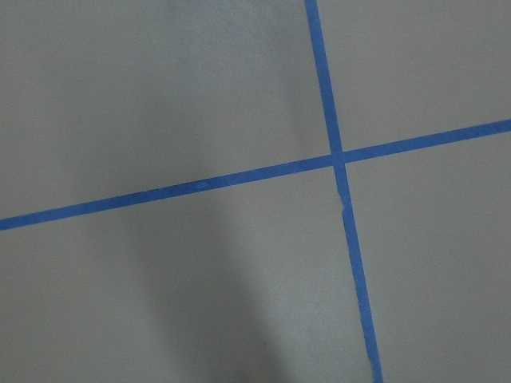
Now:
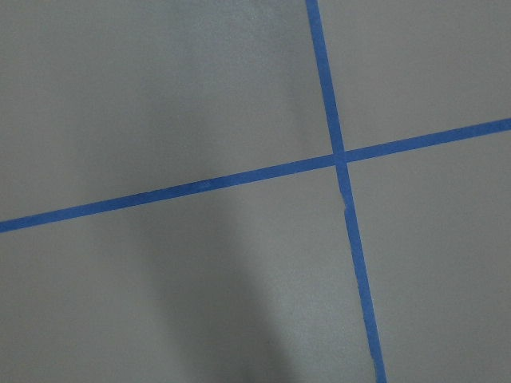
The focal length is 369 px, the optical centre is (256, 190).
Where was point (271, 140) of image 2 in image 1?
[268, 140]
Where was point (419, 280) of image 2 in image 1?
[417, 281]
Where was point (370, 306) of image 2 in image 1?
[368, 308]
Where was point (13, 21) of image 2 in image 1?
[7, 17]
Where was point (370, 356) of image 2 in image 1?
[368, 357]
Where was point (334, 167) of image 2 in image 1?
[332, 167]
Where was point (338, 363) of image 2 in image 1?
[335, 365]
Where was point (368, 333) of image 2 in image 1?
[365, 334]
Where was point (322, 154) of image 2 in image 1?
[321, 154]
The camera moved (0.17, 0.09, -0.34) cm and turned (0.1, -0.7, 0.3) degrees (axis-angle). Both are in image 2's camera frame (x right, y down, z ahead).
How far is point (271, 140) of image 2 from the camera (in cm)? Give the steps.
Match in image 1: (268, 140)
Lens distortion: small
Without the rotation = (268, 140) rotated by (-0.1, 0.7, -0.3) degrees = (272, 141)
Shift in x = 272 − 271 = 1 px, too small to triangulate
Depth ≈ 32.4 cm
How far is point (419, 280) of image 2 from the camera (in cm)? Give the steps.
Match in image 1: (417, 281)
Lens distortion: small
Without the rotation = (417, 281) rotated by (-0.1, 0.7, -0.3) degrees = (423, 281)
Shift in x = 423 − 419 = 4 px, too small to triangulate
Depth ≈ 32.8 cm
